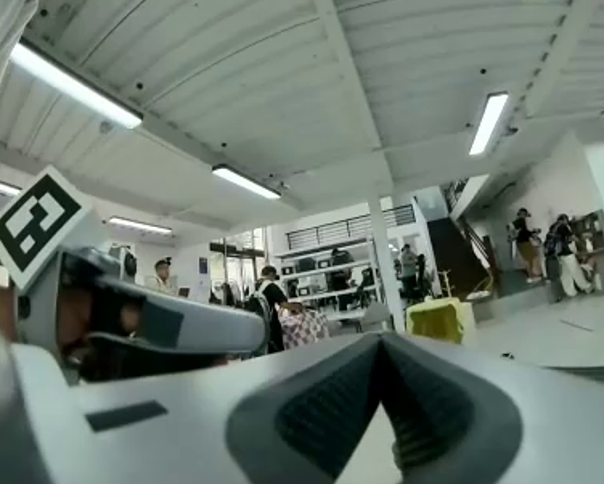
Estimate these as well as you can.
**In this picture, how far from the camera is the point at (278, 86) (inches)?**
79.4 inches

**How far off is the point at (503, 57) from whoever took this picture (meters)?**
1.354 meters

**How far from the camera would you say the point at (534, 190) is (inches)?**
137.5 inches

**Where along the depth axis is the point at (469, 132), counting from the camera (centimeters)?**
258.1 centimeters

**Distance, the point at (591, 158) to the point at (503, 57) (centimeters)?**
268.5 centimeters

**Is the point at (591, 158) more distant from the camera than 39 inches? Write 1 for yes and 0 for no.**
1

